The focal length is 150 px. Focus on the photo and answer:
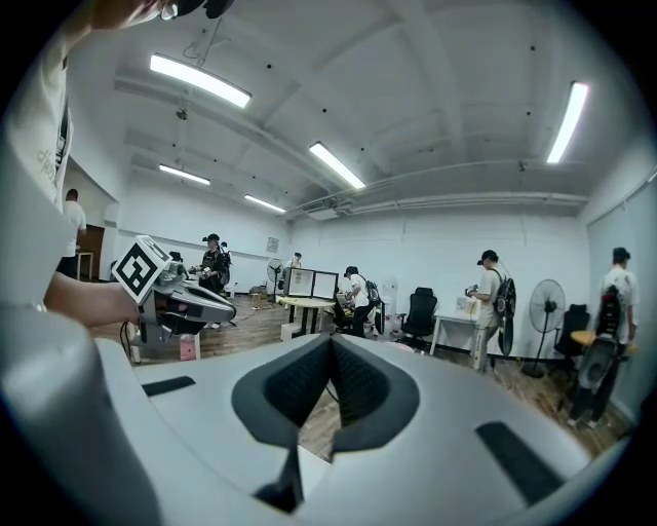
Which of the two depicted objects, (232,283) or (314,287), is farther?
(232,283)

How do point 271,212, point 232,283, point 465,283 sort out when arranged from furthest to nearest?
point 271,212 → point 232,283 → point 465,283

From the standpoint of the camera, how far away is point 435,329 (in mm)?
2107

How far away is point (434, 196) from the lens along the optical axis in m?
2.363

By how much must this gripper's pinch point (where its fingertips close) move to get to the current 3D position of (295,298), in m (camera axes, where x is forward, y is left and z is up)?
(2.321, 0.563, -0.559)

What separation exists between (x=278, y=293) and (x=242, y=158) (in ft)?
14.353

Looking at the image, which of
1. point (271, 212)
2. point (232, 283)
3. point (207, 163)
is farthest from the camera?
point (271, 212)

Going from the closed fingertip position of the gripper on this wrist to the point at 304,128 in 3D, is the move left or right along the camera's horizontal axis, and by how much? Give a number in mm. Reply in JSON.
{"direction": "left", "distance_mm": 458}

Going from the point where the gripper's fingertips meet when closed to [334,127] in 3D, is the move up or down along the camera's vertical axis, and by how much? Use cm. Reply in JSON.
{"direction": "up", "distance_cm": 235.4}

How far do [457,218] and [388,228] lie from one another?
1489 millimetres

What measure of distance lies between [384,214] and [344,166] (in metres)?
1.862

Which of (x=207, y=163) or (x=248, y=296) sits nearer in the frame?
(x=207, y=163)

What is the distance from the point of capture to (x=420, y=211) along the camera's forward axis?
302.7cm

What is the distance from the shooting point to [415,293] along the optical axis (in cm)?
278.9

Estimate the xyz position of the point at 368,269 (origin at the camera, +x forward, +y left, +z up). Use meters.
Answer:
(3.619, -0.886, -0.219)

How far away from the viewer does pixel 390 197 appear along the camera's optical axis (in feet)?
11.434

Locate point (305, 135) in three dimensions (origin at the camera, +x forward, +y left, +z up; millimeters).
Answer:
(2393, 464, 2309)

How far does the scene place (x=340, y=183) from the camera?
346.8cm

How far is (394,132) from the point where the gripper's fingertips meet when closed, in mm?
3246

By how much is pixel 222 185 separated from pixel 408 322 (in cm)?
591.2

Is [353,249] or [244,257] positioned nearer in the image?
[353,249]

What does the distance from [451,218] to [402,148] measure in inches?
65.35

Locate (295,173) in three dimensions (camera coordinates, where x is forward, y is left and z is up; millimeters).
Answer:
(3440, 860, 2120)

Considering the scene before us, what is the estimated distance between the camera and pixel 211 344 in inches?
66.58

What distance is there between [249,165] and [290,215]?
7.906ft

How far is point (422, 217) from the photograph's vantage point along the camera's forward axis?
2.983 metres

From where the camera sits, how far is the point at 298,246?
557.2 centimetres
